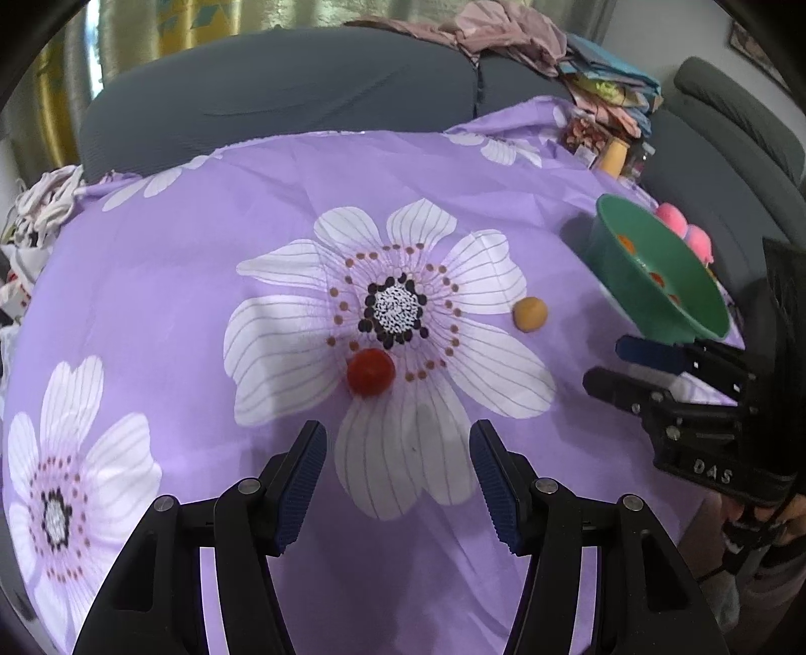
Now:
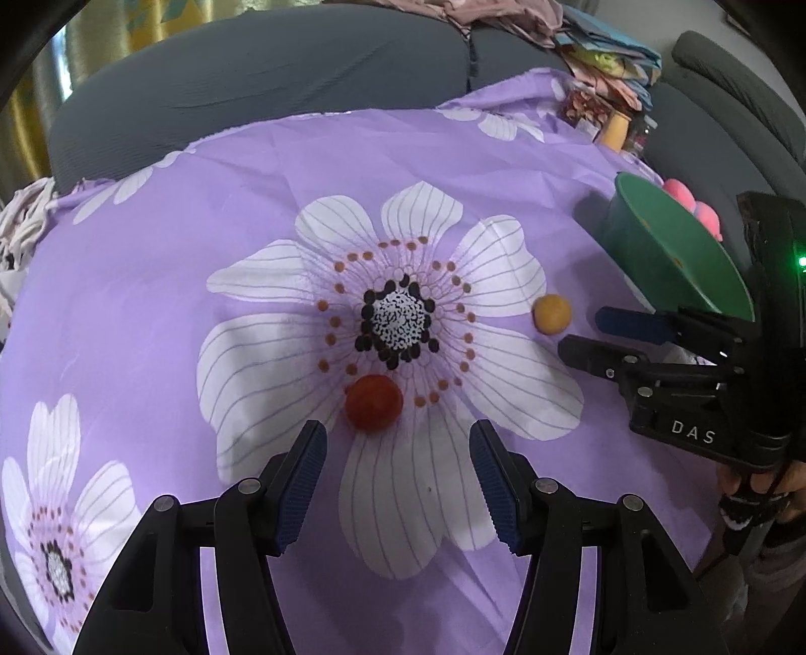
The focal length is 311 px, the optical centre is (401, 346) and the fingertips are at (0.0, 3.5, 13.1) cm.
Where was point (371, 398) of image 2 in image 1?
[368, 369]
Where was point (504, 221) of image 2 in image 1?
[492, 234]
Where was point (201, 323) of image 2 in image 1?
[231, 298]
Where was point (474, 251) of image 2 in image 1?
[463, 258]
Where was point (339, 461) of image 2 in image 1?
[337, 417]
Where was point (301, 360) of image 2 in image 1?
[313, 335]
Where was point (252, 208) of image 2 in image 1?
[276, 211]
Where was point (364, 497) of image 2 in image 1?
[356, 449]
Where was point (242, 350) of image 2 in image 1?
[265, 322]
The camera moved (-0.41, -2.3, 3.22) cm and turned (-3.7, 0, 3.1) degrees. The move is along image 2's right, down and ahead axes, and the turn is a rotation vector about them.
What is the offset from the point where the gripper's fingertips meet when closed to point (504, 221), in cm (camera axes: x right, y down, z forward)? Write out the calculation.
In image 1: (492, 234)
Lens distortion: too large to triangulate
Estimated depth ≈ 20.4 cm
Right of the camera ≈ 7.5 cm
Down from the camera ≈ -9.0 cm
From the fingertips = (right, down, depth) − fingertips = (7.5, -9.0, 20.4) − (0.0, 3.5, 13.1) = (7.5, -12.5, 7.3) cm
Is that point where the fingertips would close? no
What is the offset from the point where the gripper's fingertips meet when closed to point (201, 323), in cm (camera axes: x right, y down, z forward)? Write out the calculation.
In image 1: (231, 298)
Lens distortion: too large to triangulate
Estimated depth ≈ 13.9 cm
Right of the camera ≈ -10.5 cm
Down from the camera ≈ -1.2 cm
From the fingertips = (right, down, depth) − fingertips = (-10.5, -1.2, 13.9) − (0.0, 3.5, 13.1) = (-10.5, -4.7, 0.8) cm
Is that point where the fingertips would close? no
